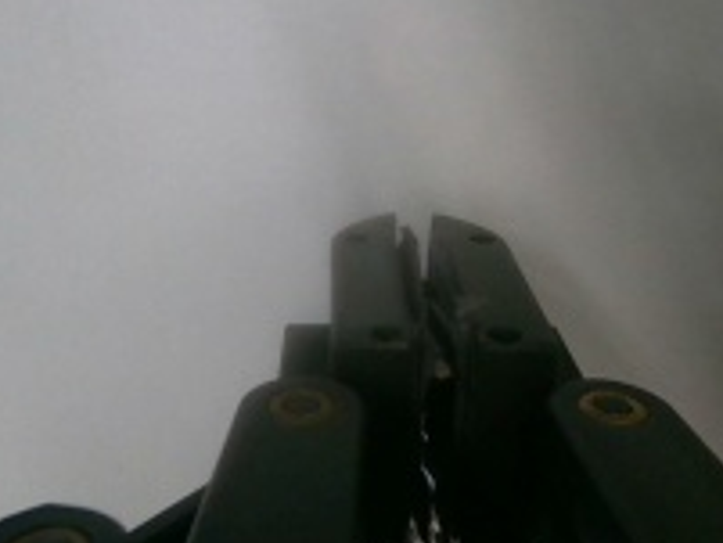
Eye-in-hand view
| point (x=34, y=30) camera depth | 131 mm |
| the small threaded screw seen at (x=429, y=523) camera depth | 82 mm |
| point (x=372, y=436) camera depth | 80 mm |
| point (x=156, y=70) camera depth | 130 mm |
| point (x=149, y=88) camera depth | 131 mm |
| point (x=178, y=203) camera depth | 131 mm |
